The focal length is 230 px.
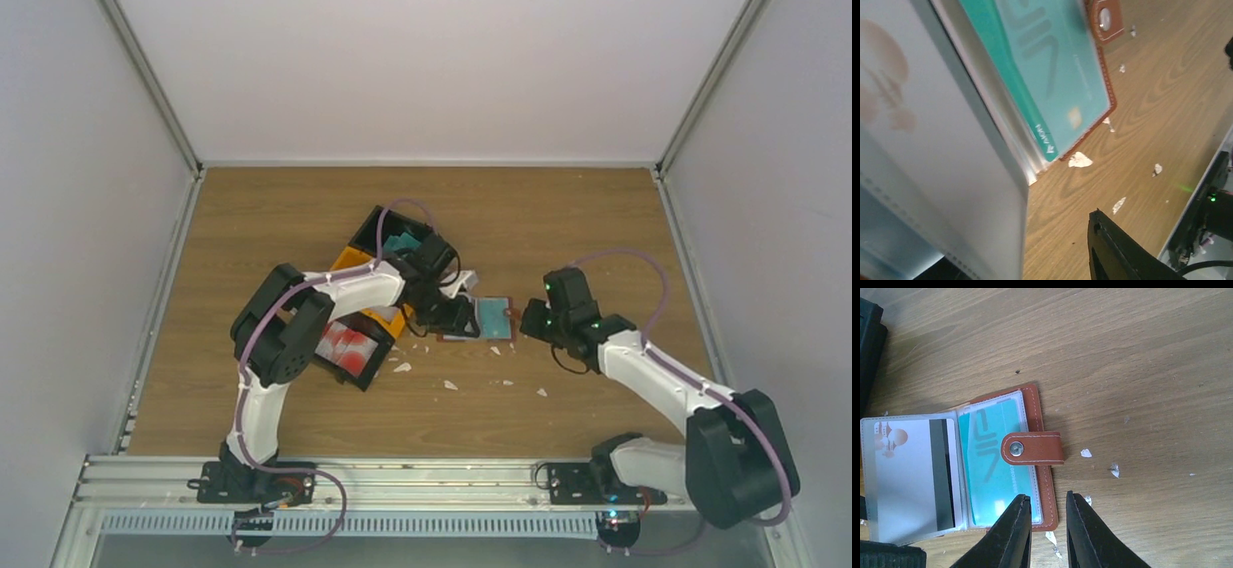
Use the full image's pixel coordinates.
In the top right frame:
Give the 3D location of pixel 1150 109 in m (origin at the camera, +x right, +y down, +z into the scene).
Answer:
(0.088, -0.025, 0.195)

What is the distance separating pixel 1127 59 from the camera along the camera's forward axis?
0.162 m

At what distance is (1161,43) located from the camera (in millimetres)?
187

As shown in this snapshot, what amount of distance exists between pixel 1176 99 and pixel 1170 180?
9.0 centimetres

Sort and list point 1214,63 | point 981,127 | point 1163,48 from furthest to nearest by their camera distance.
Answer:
point 1214,63 → point 1163,48 → point 981,127

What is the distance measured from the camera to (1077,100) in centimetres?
12.2

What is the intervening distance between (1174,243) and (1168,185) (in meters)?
0.098

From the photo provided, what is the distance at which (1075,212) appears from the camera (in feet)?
0.511

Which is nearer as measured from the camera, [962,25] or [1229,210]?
[962,25]

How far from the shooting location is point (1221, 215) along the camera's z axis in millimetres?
310

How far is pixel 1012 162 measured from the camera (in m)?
0.108

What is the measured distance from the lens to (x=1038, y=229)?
13.5cm

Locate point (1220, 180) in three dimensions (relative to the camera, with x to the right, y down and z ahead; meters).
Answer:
(0.282, 0.065, 0.371)

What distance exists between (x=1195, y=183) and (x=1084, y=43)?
0.297m

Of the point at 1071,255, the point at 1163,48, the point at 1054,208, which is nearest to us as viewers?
the point at 1054,208

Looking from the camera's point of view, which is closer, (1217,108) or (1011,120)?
(1011,120)

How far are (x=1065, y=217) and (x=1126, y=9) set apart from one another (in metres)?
0.141

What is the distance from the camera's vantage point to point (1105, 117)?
0.495ft

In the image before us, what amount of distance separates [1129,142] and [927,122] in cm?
15.1

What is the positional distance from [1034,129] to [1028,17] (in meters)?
0.047

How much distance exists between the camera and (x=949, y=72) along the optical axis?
8.2 cm

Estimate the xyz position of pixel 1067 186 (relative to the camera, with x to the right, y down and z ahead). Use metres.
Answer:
(0.013, 0.029, 0.145)

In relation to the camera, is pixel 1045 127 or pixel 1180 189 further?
pixel 1180 189
